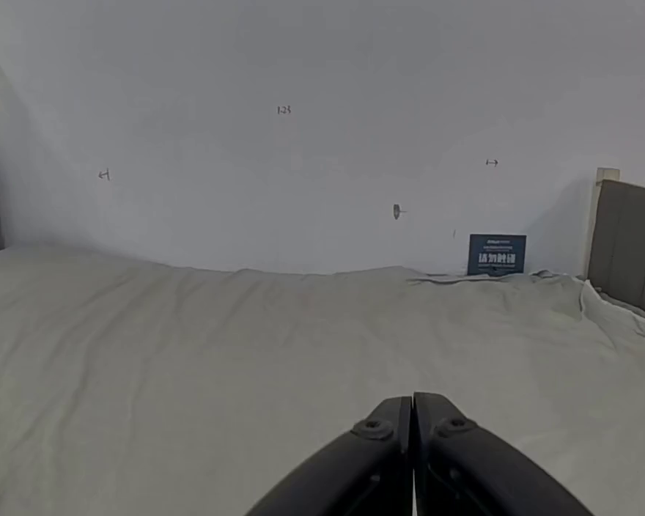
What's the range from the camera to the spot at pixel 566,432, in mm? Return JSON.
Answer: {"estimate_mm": 465}
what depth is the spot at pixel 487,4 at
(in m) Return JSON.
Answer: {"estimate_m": 0.968}
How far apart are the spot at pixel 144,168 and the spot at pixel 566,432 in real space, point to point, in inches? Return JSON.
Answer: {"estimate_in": 51.7}
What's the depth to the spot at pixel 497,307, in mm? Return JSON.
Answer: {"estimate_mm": 888}
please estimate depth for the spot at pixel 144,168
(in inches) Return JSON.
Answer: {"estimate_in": 50.1}
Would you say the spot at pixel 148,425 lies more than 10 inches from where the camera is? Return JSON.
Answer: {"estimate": true}
